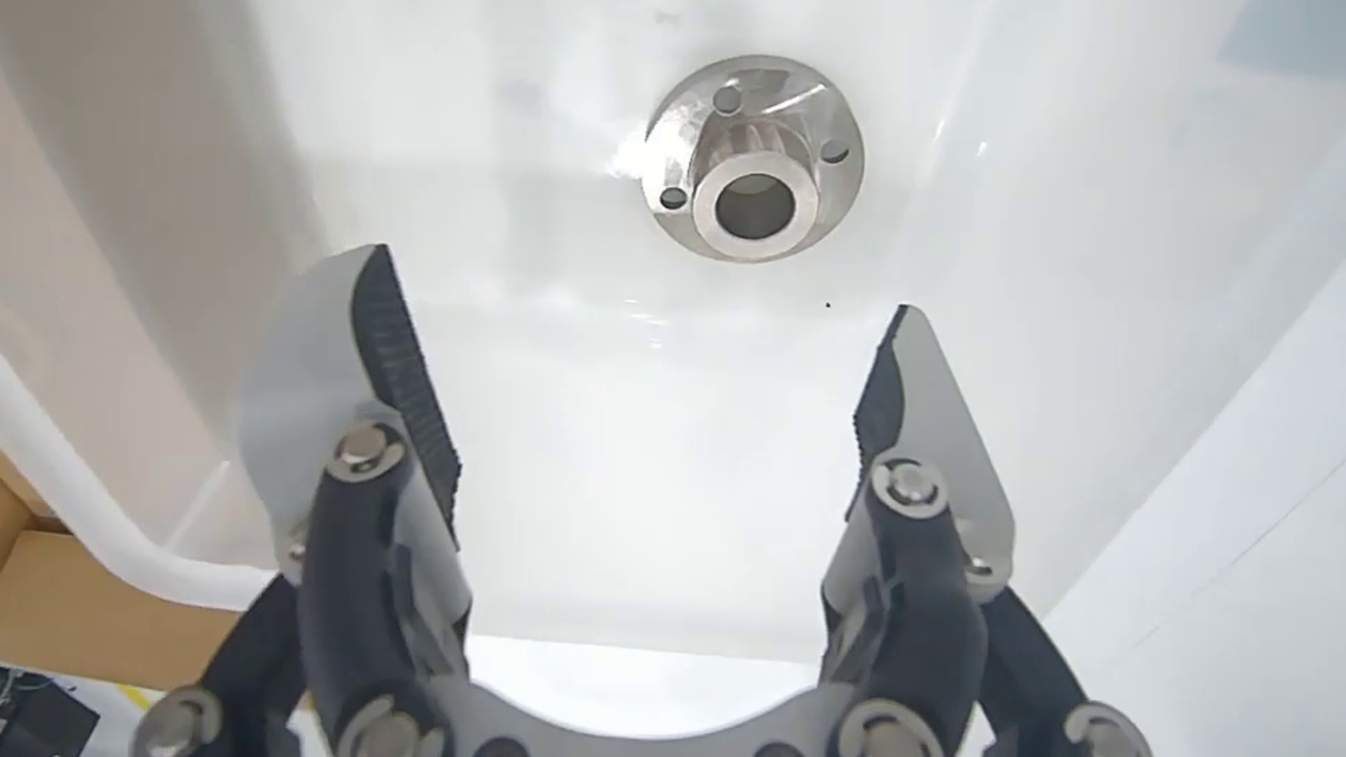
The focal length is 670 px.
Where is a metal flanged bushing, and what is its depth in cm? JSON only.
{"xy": [750, 149], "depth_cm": 14.8}
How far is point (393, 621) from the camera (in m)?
0.069
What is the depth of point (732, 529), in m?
0.290
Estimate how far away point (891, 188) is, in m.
0.177
